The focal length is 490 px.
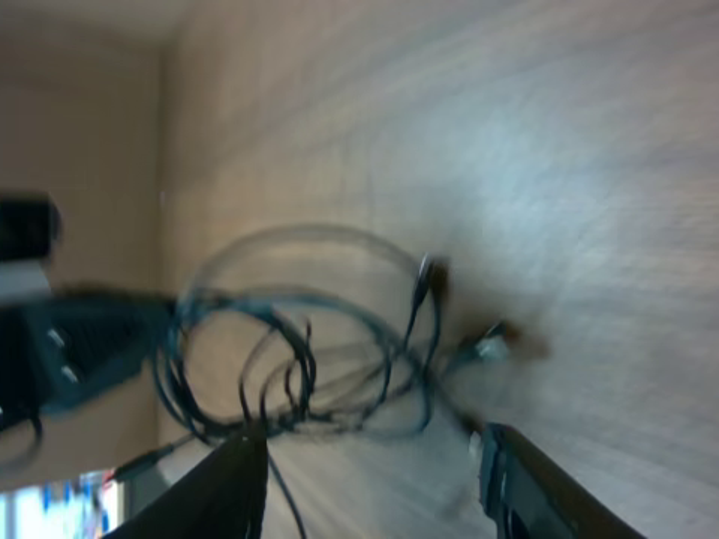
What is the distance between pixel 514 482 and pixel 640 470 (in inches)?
7.07

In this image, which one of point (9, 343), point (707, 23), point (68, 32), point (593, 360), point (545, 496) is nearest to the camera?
point (545, 496)

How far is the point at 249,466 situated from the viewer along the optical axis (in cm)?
8.2

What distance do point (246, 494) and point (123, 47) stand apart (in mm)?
983

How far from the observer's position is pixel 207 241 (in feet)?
2.27

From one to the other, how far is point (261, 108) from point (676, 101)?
17.21 inches

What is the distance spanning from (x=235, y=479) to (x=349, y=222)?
33.7cm

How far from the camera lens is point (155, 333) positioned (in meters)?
0.26

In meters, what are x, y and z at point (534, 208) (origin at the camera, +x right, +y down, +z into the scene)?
(0.095, -0.033, 0.260)

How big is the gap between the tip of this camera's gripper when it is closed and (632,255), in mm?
177

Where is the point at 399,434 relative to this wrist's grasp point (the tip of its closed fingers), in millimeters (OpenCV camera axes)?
(25, 86, 258)

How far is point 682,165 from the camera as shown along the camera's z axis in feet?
0.65

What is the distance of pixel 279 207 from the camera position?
0.51m

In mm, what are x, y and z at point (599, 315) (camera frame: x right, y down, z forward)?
(116, 22, 229)

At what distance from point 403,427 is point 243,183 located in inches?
14.31

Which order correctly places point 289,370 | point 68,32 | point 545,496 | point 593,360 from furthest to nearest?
point 68,32 → point 289,370 → point 593,360 → point 545,496

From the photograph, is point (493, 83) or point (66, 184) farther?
point (66, 184)

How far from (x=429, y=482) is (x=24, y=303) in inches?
10.43

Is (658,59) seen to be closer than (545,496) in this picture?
No

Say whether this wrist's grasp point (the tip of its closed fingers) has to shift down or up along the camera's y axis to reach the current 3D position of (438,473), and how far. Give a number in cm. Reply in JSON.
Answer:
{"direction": "down", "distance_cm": 10.2}

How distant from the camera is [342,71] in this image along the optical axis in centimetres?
41.3

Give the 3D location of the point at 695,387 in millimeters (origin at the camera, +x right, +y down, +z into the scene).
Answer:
(141, 49, 195)

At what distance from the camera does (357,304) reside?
0.39 m

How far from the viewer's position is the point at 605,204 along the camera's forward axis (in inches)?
8.93

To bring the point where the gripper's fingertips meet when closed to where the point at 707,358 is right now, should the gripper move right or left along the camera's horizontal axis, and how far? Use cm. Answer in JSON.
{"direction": "right", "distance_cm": 13.9}

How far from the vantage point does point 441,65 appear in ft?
1.04
